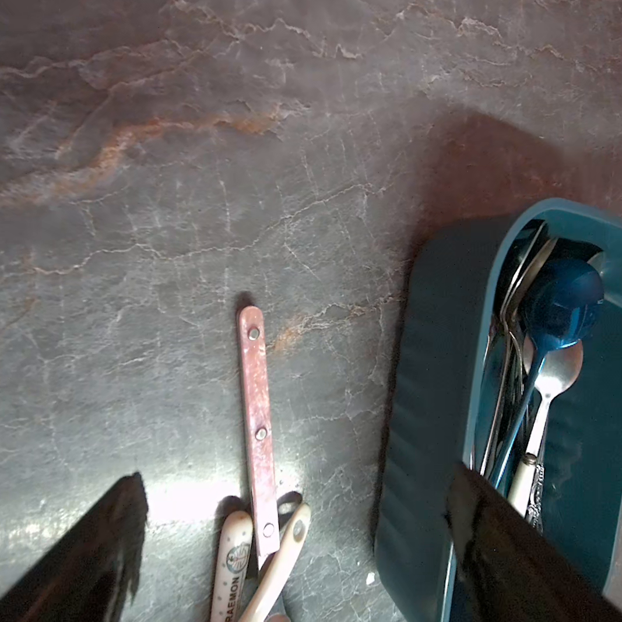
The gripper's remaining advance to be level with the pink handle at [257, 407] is 78 mm.
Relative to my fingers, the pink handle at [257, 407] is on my left.
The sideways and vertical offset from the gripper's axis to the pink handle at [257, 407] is 19 mm left and 51 mm down.
